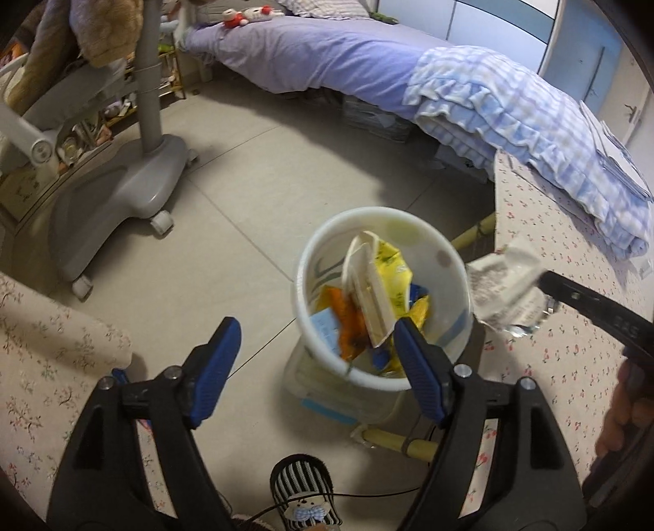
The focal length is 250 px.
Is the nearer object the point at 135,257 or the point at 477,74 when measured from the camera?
the point at 477,74

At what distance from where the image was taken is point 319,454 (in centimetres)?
36.8

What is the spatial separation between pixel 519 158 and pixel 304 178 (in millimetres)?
581

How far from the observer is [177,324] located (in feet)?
1.574

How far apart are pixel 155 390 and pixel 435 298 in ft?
0.973

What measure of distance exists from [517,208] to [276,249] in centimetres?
51.0

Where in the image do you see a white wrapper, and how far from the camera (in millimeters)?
(500, 286), 142 millimeters

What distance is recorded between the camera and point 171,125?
0.911 metres

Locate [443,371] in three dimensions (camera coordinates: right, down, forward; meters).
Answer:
(0.044, 0.039, 0.073)

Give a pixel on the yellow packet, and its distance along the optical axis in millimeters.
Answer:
(392, 278), 264 millimeters

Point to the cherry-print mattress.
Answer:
[572, 229]

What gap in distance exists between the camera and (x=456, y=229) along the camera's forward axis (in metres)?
0.670

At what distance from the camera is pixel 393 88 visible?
0.522 metres

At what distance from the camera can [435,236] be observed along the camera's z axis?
258mm

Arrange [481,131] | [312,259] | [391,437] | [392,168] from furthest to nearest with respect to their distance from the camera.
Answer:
1. [392,168]
2. [481,131]
3. [391,437]
4. [312,259]

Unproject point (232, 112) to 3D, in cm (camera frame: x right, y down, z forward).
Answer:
(-37.8, -64.9, 95.0)

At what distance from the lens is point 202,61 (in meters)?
0.971

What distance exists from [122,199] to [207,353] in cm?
68.3

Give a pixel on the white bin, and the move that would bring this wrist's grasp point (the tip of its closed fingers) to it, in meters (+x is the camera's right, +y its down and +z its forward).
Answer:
[382,370], offset (0.055, 0.061, 0.062)

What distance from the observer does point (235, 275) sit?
551 mm

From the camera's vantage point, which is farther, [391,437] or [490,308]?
[391,437]
